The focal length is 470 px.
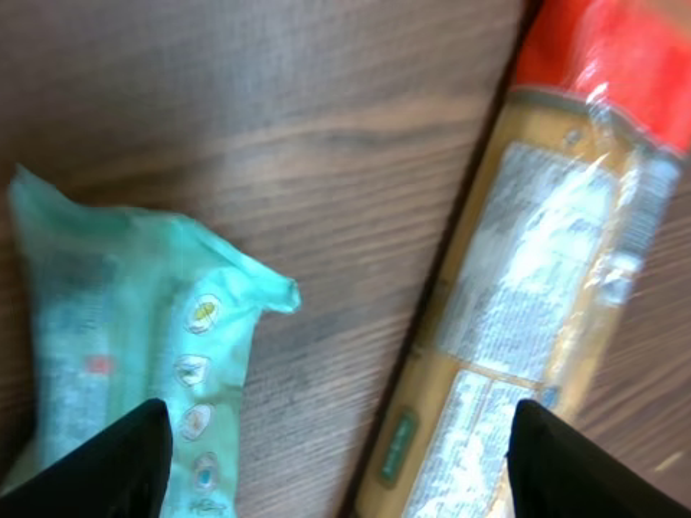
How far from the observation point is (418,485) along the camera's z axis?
7.05 inches

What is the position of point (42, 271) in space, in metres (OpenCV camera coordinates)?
(-0.089, 0.004, 0.134)

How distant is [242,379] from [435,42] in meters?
0.141

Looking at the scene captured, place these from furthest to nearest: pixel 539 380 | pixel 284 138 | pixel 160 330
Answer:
pixel 539 380 > pixel 284 138 > pixel 160 330

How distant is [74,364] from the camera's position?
135mm

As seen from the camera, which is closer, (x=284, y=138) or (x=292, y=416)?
(x=284, y=138)

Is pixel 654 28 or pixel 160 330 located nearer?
pixel 160 330

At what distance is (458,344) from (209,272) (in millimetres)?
94

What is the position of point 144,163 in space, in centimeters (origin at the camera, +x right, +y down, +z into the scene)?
(-6.5, -3.1, 14.9)

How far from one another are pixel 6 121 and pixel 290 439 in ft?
0.491

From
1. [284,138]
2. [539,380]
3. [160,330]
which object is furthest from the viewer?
[539,380]

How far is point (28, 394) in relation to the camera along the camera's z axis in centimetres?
15.4

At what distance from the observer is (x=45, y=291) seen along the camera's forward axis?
0.133 metres

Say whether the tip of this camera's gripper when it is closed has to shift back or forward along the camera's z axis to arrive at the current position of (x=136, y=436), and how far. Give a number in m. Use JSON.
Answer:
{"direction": "back", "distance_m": 0.017}

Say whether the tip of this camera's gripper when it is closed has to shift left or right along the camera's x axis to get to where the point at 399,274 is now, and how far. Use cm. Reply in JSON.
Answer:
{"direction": "right", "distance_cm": 2.5}

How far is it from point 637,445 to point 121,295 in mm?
279

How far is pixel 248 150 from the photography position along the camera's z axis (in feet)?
0.520

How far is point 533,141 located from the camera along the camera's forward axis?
0.542 ft

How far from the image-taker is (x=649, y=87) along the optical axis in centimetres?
16.8

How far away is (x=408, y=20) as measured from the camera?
165 mm

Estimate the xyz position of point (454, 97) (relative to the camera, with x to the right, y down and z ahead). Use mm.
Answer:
(41, -61, 178)

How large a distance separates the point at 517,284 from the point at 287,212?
8.8 centimetres

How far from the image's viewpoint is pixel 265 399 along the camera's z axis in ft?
0.602

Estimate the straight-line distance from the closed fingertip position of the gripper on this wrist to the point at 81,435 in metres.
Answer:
0.088

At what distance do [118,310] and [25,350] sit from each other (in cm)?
4.5

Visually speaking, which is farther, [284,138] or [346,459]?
[346,459]

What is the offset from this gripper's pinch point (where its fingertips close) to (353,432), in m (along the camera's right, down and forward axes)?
(0.006, 0.041, 0.105)
